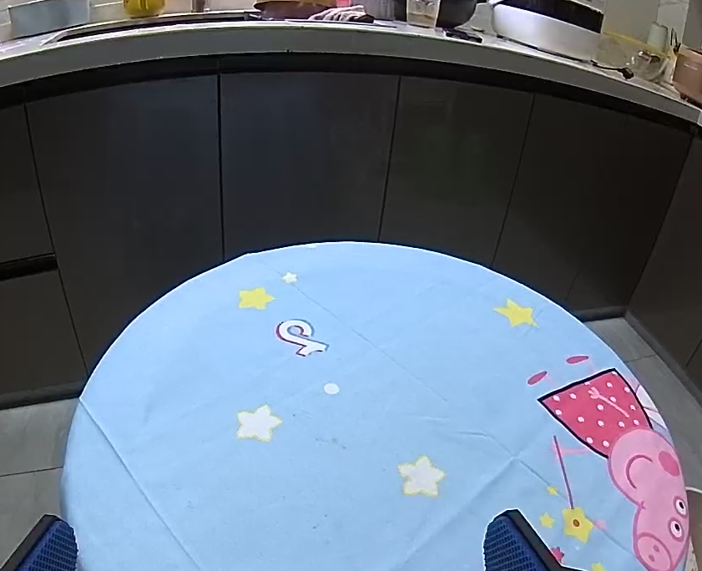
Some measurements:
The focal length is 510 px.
Is the distance from the camera to the light blue cartoon-pig cloth at x=340, y=488 smaller than the distance from the camera to the spot at pixel x=616, y=156? Return JSON. -> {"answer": true}
the spot at pixel x=461, y=101 vs the spot at pixel x=679, y=339, which is further away
Return JSON. -> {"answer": "spot at pixel x=679, y=339"}
Can you estimate how far the light blue cartoon-pig cloth at x=340, y=488 is from the spot at pixel x=616, y=156? Give it in inches. Return JSON. -> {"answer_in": 49.6}
Let me know the depth of the spot at pixel x=492, y=401. Give it in inches. Return JSON. -> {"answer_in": 17.7}
Need the camera-distance difference: the spot at pixel x=355, y=255 minus the spot at pixel x=338, y=335. Give it in inches. Return JSON. -> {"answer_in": 5.1}
So how far away from us is the spot at pixel x=173, y=10 in this picture? Give it in inches. Return JSON. -> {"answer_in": 45.2}
need distance the spot at pixel x=492, y=401 to the spot at pixel x=173, y=10
Give it in inches. Return JSON. -> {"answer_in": 48.3}
